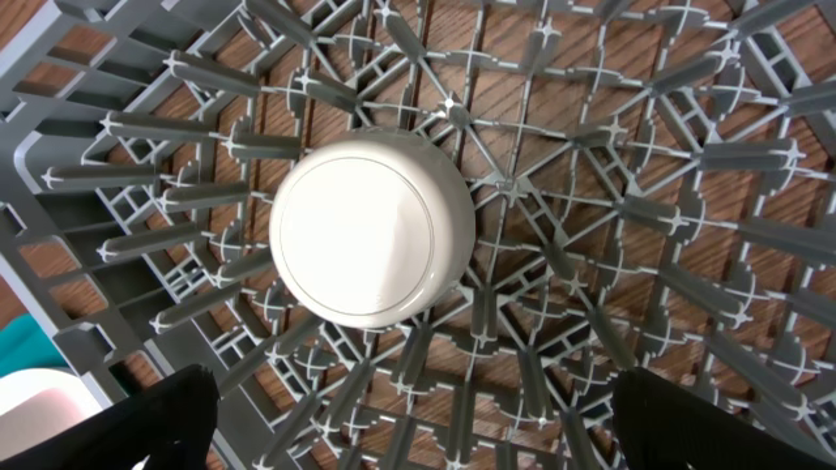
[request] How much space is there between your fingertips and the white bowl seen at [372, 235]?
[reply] 12.7cm
